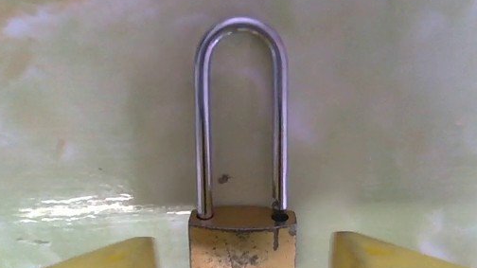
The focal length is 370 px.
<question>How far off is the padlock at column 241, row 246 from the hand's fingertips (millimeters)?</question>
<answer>Something like 4 mm.</answer>
